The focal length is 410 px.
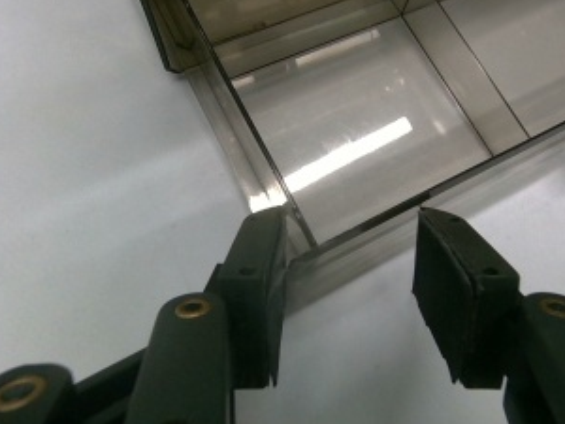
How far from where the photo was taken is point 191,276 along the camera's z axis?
118 mm

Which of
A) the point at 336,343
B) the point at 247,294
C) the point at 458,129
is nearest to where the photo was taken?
the point at 247,294

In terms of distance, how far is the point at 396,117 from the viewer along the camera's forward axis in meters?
0.136

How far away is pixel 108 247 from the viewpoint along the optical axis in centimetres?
12.0

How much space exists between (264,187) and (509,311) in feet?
0.258

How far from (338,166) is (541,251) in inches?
2.76

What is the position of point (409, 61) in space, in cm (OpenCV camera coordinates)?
(4.5, -5.4, 14.3)

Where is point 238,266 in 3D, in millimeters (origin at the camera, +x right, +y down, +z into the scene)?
(-8, 10, 72)

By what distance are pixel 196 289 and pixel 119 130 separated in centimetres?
5.5

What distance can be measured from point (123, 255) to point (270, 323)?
2.55 inches

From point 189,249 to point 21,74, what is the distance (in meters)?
0.079

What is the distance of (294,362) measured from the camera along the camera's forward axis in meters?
0.112

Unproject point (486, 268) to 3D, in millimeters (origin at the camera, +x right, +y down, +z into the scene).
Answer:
(35, 10, 66)

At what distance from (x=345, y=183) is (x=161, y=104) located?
0.064m

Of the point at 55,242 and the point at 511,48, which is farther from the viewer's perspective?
the point at 511,48

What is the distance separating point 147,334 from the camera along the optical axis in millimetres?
113

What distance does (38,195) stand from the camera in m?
0.124

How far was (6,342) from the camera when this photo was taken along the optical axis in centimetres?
11.2

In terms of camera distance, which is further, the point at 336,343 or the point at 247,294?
the point at 336,343

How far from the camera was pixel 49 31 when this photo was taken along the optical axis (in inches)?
5.51

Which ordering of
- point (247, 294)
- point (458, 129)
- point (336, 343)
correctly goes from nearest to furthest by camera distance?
point (247, 294)
point (336, 343)
point (458, 129)

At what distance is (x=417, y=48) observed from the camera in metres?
0.145
